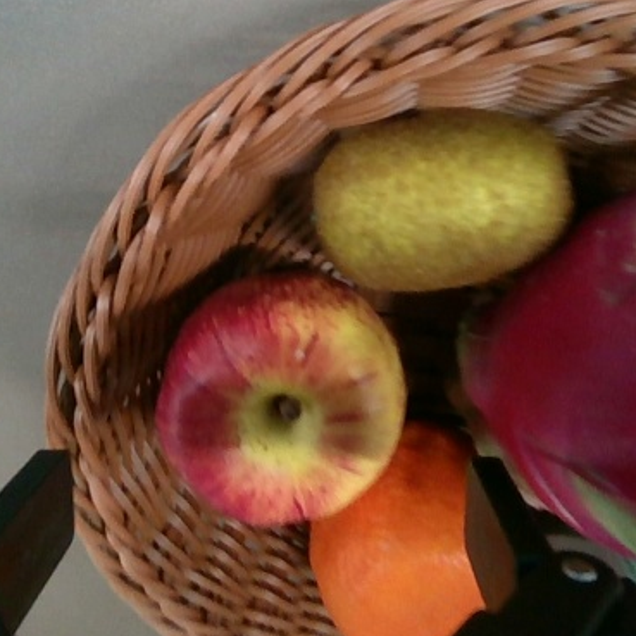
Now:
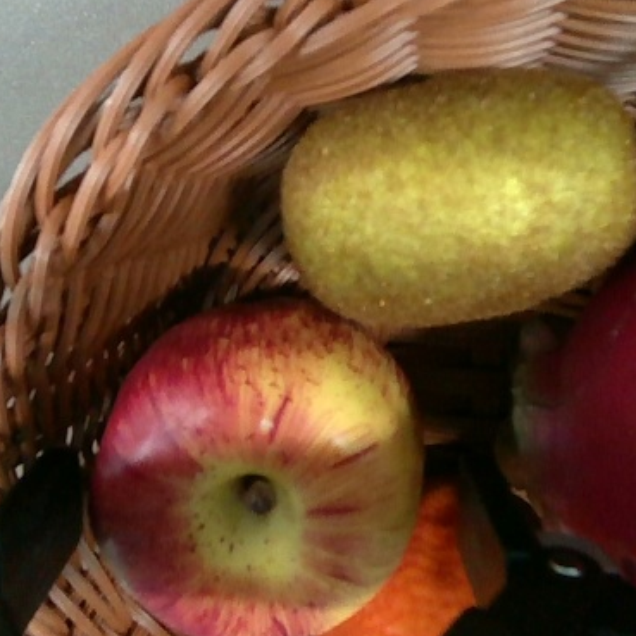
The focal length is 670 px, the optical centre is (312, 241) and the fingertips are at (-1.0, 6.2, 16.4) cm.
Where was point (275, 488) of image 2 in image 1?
[299, 404]
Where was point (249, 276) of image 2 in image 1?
[272, 254]
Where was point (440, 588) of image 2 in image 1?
[412, 490]
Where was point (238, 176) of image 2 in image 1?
[276, 177]
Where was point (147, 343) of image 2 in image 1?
[195, 301]
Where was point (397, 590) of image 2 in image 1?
[381, 491]
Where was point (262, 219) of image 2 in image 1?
[285, 210]
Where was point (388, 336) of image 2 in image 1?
[377, 304]
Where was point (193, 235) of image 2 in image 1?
[235, 220]
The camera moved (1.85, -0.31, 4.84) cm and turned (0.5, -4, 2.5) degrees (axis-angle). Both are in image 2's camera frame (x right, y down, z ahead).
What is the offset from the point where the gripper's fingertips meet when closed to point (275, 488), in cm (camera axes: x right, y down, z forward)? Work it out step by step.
In image 1: (299, 404)
Lens distortion: small
Without the rotation = (299, 404) rotated by (-0.5, 4, -2.5) degrees = (353, 410)
Shift in x = 353 − 275 = 78 px
Pixels from centre = 353 − 312 = 41 px
Depth = (focal length × move right − pixels from centre × move ahead) / shift = (670 × 1.85 − 41 × 4.84) / 78 = (1239.5 − 198.44) / 78 = 1041.06 / 78 = 13.3 cm
Right of the camera = (x − centre x) × depth / focal length = (275 − 312) × 13.3 / 670 = -0.7 cm
Down from the camera = (y − centre y) × depth / focal length = (488 − 241) × 13.3 / 670 = 4.9 cm
Offset = (right, down, depth) − fingertips = (-0.7, 4.9, 13.3) − (-1.0, 6.2, 16.4) = (0.3, -1.3, -3.1) cm
Between the fingers? maybe
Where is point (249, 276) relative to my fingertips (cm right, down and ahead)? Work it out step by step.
In image 1: (272, 254)
Lens distortion: small
Without the rotation = (272, 254) rotated by (-0.5, 4, -2.5) degrees = (320, 261)
Shift in x = 320 − 249 = 71 px
Pixels from centre = 320 − 312 = 8 px
Depth = (focal length × move right − pixels from centre × move ahead) / shift = (670 × 1.85 − 8 × 4.84) / 71 = (1239.5 − 38.72) / 71 = 1200.78 / 71 = 16.9 cm
Right of the camera = (x − centre x) × depth / focal length = (249 − 312) × 16.9 / 670 = -1.6 cm
Down from the camera = (y − centre y) × depth / focal length = (276 − 241) × 16.9 / 670 = 0.9 cm
Offset = (right, down, depth) − fingertips = (-1.6, 0.9, 16.9) − (-1.0, 6.2, 16.4) = (-0.6, -5.3, 0.5) cm
Between the fingers? no
